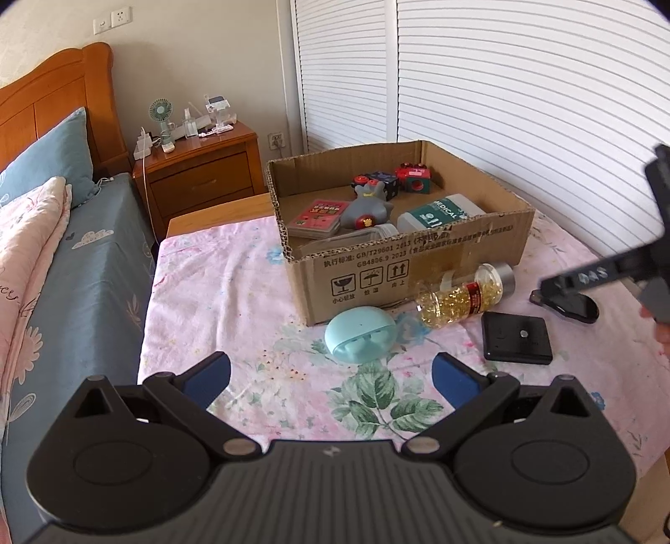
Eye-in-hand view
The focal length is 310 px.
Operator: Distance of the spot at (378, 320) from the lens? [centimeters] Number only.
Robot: 21.9
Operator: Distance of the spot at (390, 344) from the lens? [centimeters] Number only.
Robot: 21.4
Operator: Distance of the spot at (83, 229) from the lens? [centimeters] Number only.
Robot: 60.5
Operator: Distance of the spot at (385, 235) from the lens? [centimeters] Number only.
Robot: 23.8
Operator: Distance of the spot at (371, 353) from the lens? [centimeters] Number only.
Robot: 20.9
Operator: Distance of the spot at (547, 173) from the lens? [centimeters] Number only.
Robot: 39.7
